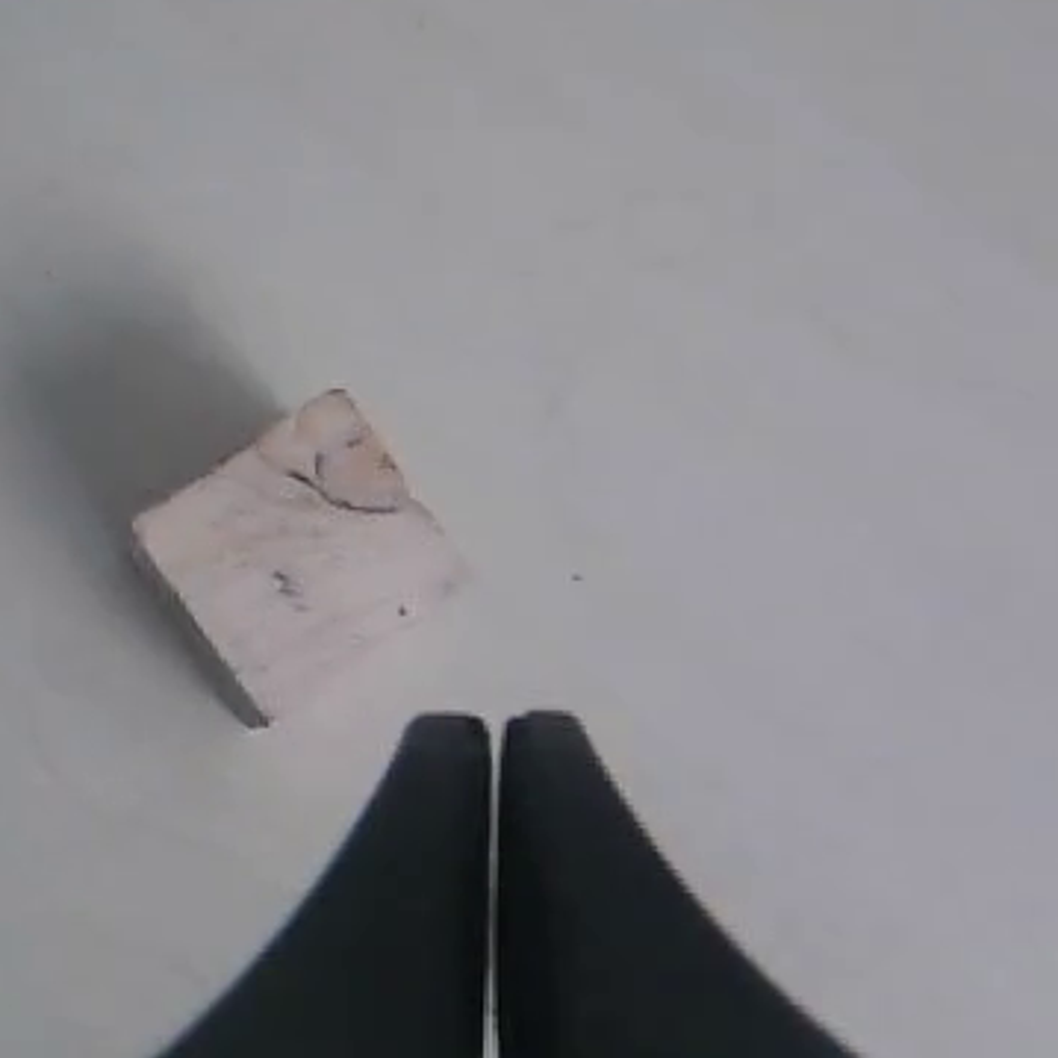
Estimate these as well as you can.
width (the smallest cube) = 39 mm
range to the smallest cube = 222 mm
